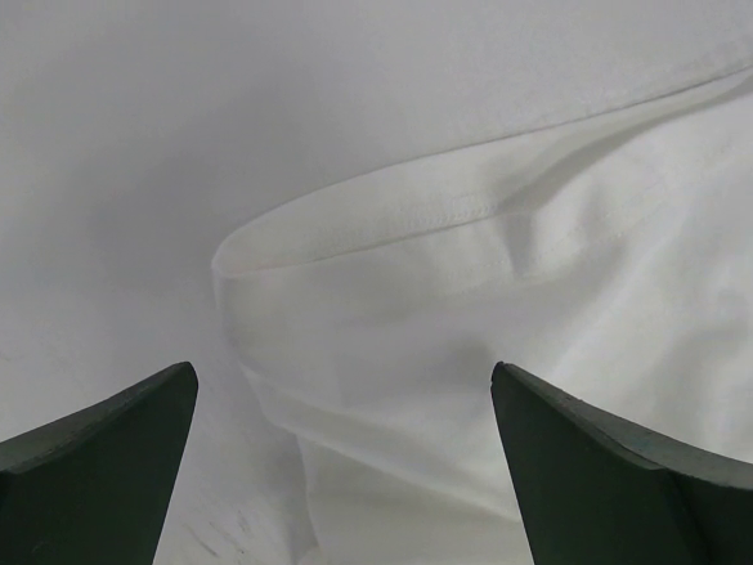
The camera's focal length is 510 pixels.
Input: what's the side-to-side gap from the fingers to the white cloth at <579, 251>
Output: It's 7.4 cm right.
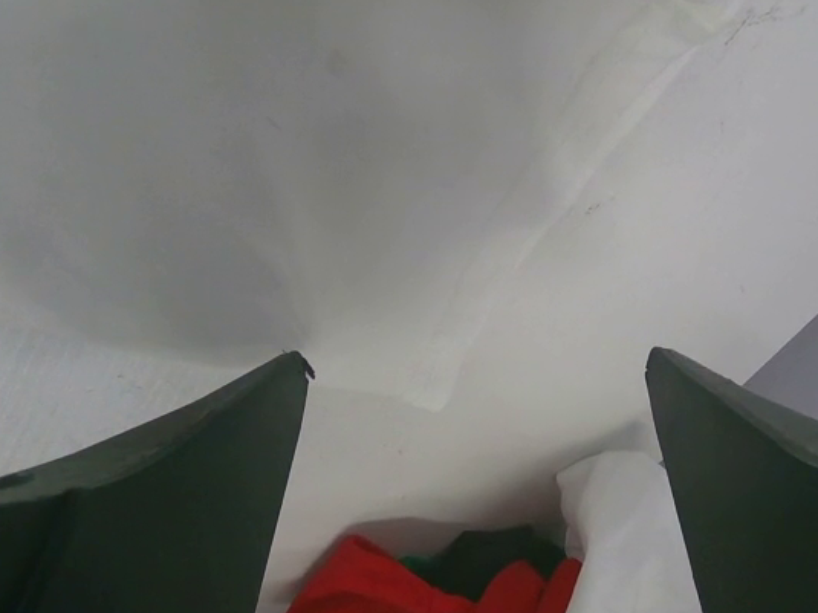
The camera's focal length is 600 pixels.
Input: what's the side-to-side gap from the fingers to the red garment at <364, 604>
Output: It's 4.7 cm left.
